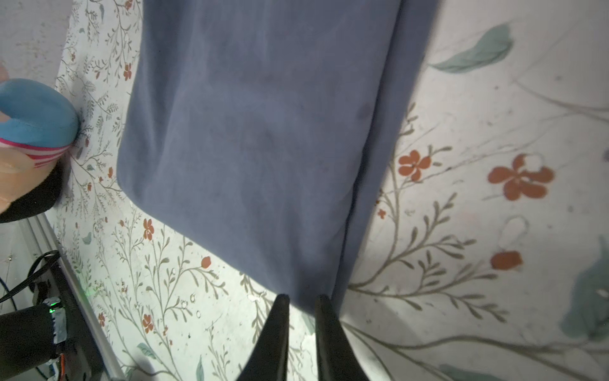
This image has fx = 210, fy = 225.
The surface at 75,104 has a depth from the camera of 0.302 meters.
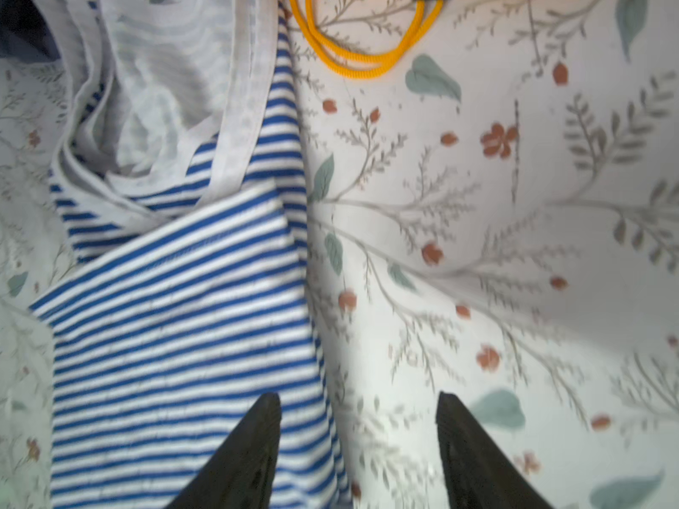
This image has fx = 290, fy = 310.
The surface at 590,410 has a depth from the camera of 0.125 meters.
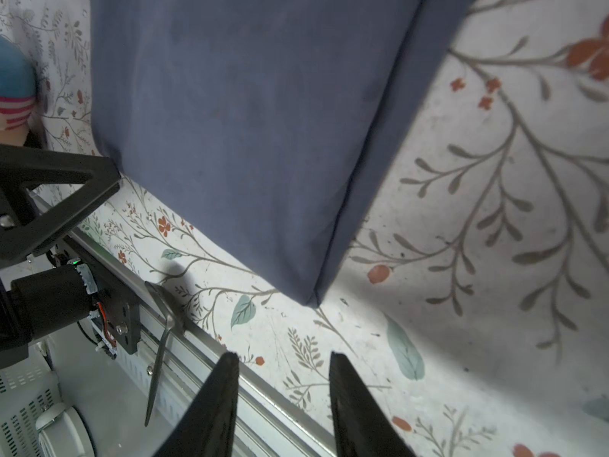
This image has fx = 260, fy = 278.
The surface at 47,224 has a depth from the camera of 0.130 meters.
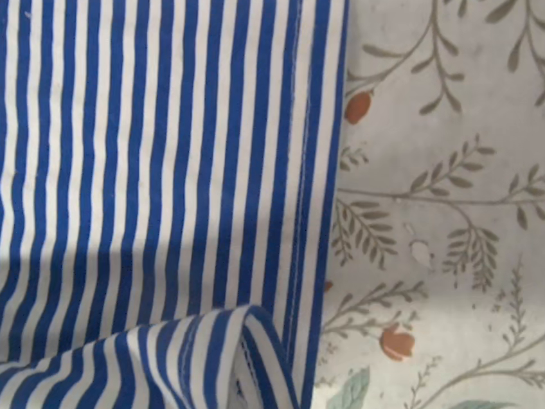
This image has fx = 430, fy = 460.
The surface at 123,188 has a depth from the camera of 0.161 meters.
